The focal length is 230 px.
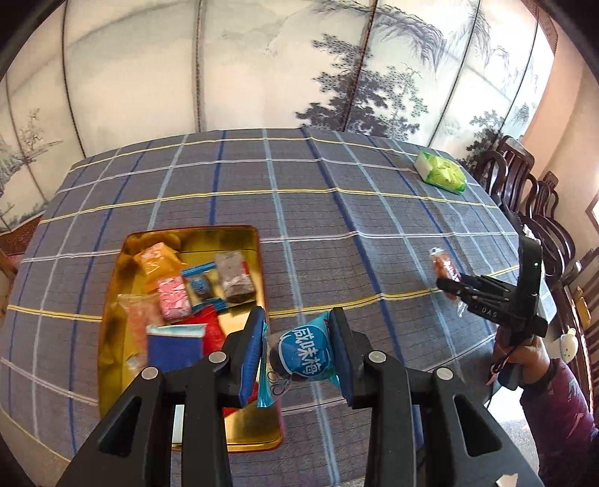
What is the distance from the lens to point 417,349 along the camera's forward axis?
249 mm

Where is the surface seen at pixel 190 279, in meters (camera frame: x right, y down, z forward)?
(-0.123, 0.028, 0.245)

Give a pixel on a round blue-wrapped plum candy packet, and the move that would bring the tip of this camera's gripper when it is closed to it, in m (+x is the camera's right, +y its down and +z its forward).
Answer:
(301, 356), offset (0.002, 0.008, -0.039)

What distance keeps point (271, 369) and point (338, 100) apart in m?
0.80

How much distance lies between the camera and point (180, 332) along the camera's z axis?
18.4cm

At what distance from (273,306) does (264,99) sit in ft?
2.14

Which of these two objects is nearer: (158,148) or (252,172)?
(252,172)

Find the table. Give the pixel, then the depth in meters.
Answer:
[337, 232], 0.350 meters

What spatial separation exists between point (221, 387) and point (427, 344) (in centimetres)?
28.4

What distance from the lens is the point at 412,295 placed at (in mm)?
298

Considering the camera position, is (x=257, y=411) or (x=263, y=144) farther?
(x=263, y=144)

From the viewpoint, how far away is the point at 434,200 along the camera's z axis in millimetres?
461

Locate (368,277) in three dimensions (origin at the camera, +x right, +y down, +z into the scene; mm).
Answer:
(96, 30, 304)

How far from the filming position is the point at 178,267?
0.25m

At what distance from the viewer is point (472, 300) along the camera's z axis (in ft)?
0.70

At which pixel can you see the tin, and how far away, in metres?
(112, 300), 0.191 metres

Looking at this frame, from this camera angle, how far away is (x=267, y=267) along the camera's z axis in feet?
0.97

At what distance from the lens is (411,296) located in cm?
29.6

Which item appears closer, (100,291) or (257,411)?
(257,411)

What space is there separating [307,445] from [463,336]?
26.4cm
